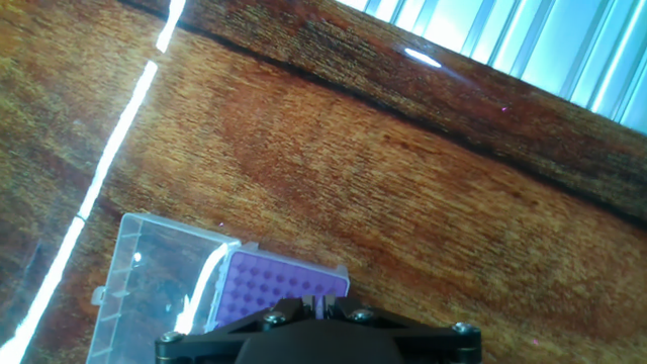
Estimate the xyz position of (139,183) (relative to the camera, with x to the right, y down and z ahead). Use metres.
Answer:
(-0.146, 0.005, 0.356)

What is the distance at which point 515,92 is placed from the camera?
0.342 meters

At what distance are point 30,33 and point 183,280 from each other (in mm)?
229

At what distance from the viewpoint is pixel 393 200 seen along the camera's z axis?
0.346 metres

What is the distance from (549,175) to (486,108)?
68 mm

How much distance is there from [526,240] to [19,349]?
1.311ft

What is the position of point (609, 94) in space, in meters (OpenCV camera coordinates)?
(0.209, -0.062, 0.340)

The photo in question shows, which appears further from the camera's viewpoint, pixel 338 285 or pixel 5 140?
pixel 5 140

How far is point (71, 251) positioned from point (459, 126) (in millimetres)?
314

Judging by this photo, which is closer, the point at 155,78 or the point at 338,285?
the point at 338,285

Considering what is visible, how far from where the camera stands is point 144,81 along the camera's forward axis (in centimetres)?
35.6

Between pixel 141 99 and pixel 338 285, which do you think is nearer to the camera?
pixel 338 285

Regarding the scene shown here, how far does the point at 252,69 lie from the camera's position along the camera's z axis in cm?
35.2

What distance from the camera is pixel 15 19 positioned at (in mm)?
361

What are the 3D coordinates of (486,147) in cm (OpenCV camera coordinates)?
(12.0, -2.3, 34.3)

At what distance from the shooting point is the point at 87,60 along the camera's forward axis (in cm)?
35.8

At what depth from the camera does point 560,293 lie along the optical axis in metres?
0.340

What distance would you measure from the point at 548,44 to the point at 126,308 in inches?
14.82

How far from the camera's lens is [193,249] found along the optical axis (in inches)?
13.80

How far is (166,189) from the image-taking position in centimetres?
35.5

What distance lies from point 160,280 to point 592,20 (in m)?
0.380
